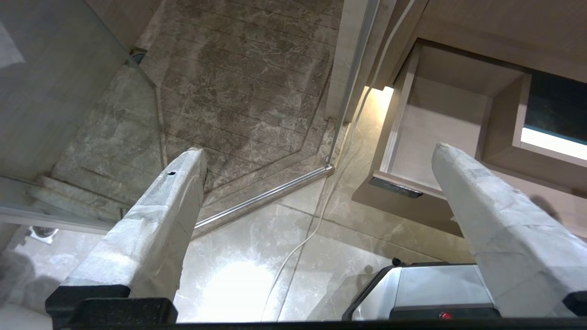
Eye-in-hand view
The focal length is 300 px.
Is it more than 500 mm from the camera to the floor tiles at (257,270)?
Yes.
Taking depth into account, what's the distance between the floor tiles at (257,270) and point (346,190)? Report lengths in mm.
354
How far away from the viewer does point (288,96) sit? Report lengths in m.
1.013
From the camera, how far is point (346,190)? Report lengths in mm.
927
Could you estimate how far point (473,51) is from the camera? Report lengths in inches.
25.0
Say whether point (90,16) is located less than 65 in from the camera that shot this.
Yes.
